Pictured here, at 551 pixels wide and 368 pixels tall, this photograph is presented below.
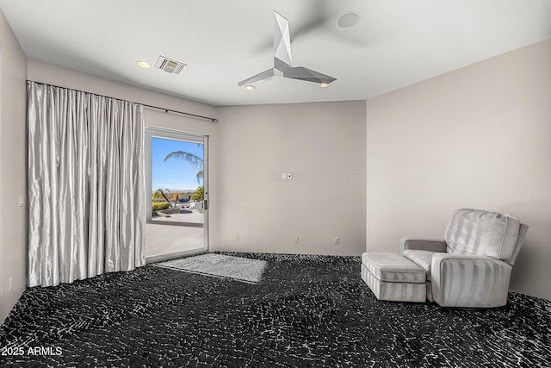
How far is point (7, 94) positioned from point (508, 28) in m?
4.70

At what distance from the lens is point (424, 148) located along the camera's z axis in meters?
3.70

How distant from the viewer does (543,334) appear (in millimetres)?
2014

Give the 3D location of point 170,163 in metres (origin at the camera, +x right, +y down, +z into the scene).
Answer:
(-1.78, -0.35, 4.34)

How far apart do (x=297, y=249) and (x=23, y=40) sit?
4.39 meters

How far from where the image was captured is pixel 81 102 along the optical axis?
323 cm

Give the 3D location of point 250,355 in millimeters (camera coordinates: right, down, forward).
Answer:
(-171, 1192, 1779)

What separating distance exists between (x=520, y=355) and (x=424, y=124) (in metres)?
2.85

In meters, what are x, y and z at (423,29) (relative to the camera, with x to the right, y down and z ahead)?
(1.40, -1.47, 2.43)

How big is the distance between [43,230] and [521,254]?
539 centimetres

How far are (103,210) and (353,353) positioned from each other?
3370 millimetres

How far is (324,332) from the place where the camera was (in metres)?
2.06

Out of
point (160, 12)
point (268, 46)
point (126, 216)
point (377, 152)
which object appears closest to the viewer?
point (160, 12)

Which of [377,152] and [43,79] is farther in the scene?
[377,152]

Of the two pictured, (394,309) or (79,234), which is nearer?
(394,309)

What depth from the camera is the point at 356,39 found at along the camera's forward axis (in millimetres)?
2566

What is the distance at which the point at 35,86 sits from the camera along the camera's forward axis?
2.91 meters

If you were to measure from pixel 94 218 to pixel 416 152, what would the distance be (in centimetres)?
453

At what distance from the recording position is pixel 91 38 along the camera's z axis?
2.54 m

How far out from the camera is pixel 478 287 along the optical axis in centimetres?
238

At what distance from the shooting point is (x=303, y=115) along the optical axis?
4574 mm

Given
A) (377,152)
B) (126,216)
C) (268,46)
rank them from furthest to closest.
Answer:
(377,152) → (126,216) → (268,46)

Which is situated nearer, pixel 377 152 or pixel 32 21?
pixel 32 21
